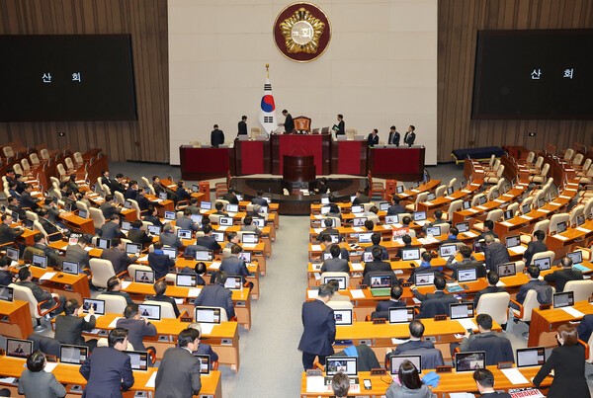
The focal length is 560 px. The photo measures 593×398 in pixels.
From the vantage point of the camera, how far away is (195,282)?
10.1 m

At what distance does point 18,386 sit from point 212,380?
7.62 feet

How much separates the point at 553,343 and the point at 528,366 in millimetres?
2233

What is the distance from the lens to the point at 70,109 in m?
24.7

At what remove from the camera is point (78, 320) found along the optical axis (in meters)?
7.89

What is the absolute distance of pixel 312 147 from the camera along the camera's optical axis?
2106 cm

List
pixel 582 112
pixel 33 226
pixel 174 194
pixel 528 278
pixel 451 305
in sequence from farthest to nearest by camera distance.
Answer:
pixel 582 112, pixel 174 194, pixel 33 226, pixel 528 278, pixel 451 305

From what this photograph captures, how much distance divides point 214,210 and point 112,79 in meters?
11.6

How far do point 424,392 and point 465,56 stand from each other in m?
21.0

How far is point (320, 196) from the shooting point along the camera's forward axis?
18.3 m

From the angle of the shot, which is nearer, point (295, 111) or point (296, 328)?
point (296, 328)

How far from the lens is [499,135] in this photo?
25.1 meters

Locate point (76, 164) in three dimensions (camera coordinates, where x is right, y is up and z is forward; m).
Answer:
(-8.95, 1.41, 22.77)

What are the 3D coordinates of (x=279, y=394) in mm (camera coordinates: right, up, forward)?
(-255, -2890, 8266)

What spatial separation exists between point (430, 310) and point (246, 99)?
16965 millimetres

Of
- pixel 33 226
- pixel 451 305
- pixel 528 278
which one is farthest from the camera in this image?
pixel 33 226

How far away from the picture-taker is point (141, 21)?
2444cm

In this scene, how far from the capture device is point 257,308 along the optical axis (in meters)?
11.2

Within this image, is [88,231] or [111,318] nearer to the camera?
[111,318]

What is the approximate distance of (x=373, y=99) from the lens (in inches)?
947

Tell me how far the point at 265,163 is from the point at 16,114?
11853 mm

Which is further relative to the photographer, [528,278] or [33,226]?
[33,226]

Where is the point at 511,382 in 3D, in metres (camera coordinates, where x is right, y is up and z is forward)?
(2.62, -2.24, 6.81)
